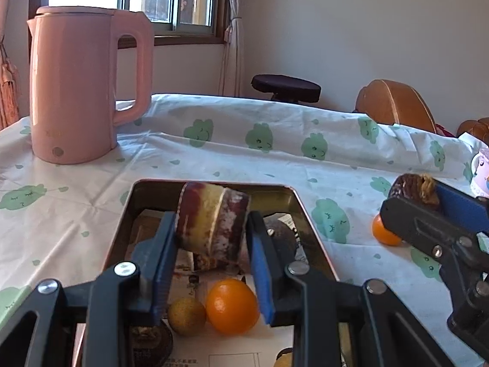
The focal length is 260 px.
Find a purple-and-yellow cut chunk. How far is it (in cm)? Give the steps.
Pixel: (211, 224)
Edges: (203, 255), (218, 185)
Apparent size = √((218 - 203)² + (255 - 185)²) = 72 px
Actual size ≈ 3.0 cm
Depth = focal length × actual size / apparent size = 260 × 3.0 / 72 = 10.8 cm
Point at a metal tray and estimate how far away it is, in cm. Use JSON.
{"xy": [309, 228], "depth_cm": 19.0}
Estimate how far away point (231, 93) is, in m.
2.368
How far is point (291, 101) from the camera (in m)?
2.025
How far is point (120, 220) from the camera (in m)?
0.177
